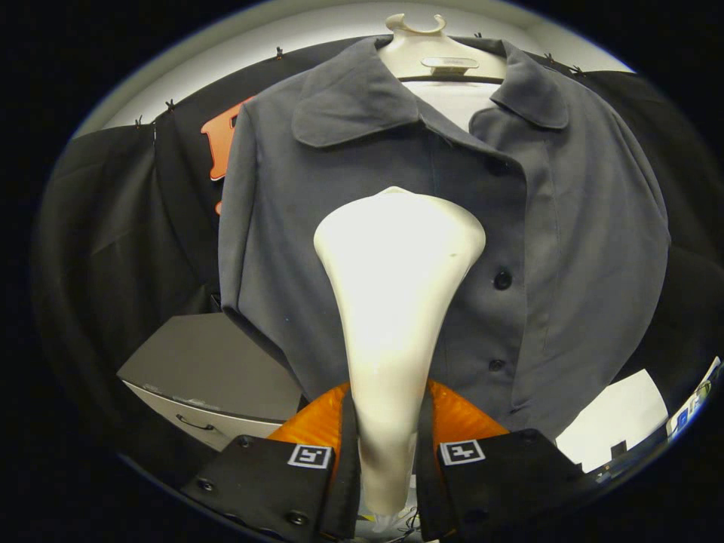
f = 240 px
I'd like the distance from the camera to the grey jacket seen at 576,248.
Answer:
16.1 cm.
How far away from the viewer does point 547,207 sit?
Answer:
I'd say 16.0 cm.
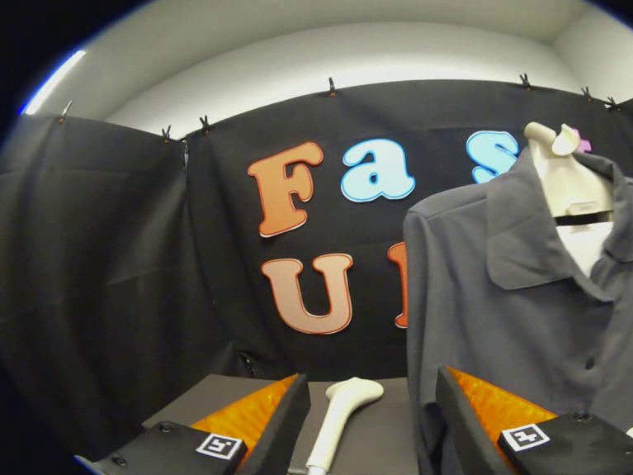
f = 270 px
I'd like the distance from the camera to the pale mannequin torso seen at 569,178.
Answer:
22.6 cm.
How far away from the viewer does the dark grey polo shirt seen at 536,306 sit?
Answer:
I'd say 21.9 cm.
